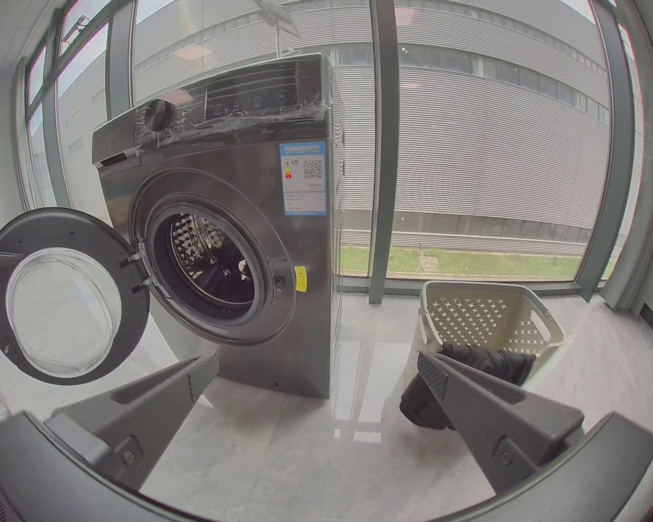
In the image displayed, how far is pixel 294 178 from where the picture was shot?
0.985ft

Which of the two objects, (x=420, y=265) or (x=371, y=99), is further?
(x=420, y=265)

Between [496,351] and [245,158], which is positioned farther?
[496,351]

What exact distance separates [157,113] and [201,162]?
131 millimetres

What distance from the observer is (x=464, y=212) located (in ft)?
2.930

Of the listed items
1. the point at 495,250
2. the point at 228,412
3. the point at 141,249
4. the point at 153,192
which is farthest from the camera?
the point at 495,250

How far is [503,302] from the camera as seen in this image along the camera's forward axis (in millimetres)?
567

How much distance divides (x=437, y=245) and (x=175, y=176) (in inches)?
42.04

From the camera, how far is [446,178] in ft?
2.734

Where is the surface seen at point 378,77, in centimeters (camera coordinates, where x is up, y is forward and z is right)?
(68.8, 62.9, 21.0)

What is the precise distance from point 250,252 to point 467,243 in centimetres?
103.3

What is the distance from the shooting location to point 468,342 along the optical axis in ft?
2.179

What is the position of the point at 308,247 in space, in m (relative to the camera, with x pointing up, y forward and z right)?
(0.023, 0.355, -0.031)

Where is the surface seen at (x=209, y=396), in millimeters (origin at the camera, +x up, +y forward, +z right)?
(-473, 602, -389)

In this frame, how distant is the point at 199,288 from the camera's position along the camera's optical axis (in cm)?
56.5

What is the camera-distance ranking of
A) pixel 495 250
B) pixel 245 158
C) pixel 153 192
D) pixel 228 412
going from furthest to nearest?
1. pixel 495 250
2. pixel 228 412
3. pixel 153 192
4. pixel 245 158

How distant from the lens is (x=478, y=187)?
2.715 ft

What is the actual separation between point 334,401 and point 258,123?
75.7 centimetres

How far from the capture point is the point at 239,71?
0.752 feet

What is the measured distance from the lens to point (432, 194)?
87.9 centimetres

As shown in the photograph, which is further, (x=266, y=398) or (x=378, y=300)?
(x=378, y=300)

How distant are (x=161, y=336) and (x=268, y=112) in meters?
1.036

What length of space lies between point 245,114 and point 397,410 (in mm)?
834
